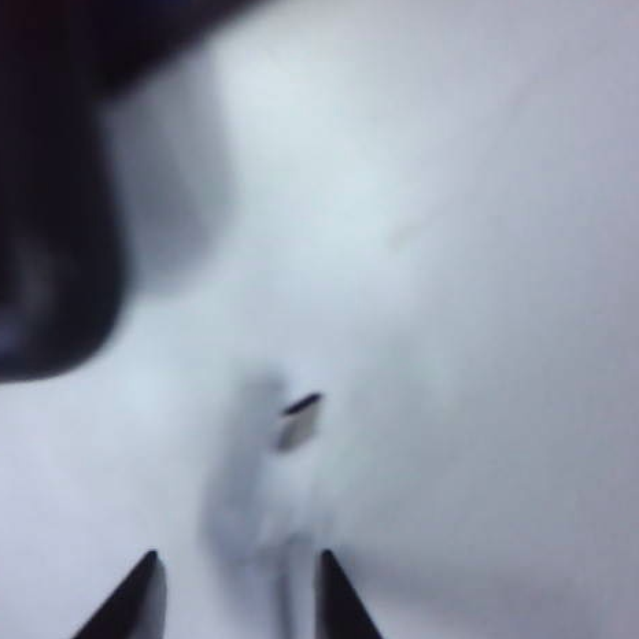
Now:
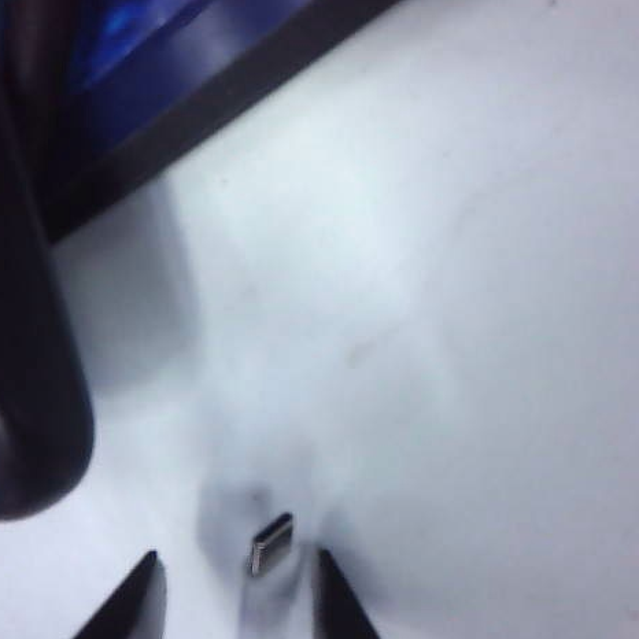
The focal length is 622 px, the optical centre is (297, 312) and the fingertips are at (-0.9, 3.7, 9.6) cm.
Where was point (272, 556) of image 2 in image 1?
[298, 433]
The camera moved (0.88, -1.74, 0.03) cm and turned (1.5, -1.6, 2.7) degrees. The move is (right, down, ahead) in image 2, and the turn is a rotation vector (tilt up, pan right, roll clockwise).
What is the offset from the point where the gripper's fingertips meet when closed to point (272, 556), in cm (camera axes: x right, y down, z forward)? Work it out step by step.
In image 1: (298, 433)
Lens distortion: small
With the camera's turn undone = (298, 433) rotated by (-1.5, 1.6, -2.7) degrees = (322, 449)
Disparity in y = 449 - 556 = -107 px
Pixels from centre = 449 - 312 = 137 px
Depth = (focal length * move down - pixels from centre * move ahead) / disparity = (622 * (-1.74) - 137 * 0.03) / (-107) = (-1082.28 - 4.11) / (-107) = -1086.39 / (-107) = 10.2 cm
Right of the camera = (x - centre x) * depth / focal length = (272 - 297) * 10.2 / 622 = -0.4 cm
Down from the camera = (y - centre y) * depth / focal length = (556 - 312) * 10.2 / 622 = 4.0 cm
From the fingertips = (right, down, depth) - fingertips = (-0.4, 4.0, 10.2) - (-0.9, 3.7, 9.6) = (0.5, 0.3, 0.6) cm
Would closing now pinch that exact spot? yes
